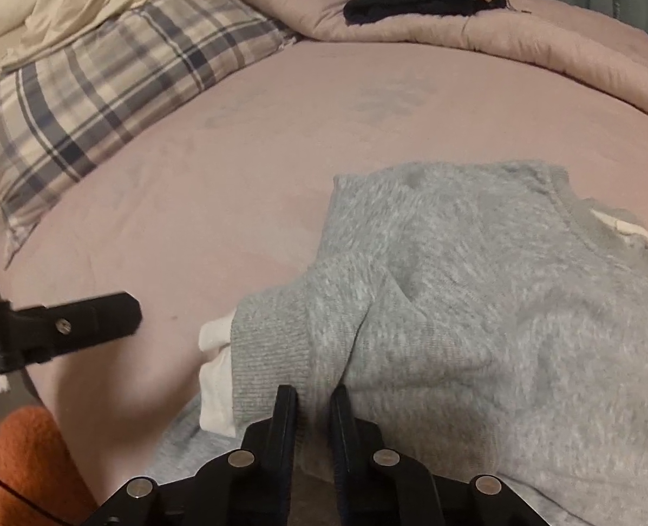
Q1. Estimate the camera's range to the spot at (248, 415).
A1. 12 centimetres or so.

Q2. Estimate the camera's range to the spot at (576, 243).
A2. 18 centimetres or so.

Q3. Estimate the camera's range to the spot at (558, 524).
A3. 8 centimetres or so.

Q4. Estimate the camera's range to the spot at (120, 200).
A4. 35 centimetres or so.

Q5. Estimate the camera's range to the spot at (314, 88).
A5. 43 centimetres or so.

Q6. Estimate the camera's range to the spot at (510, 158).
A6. 26 centimetres or so.

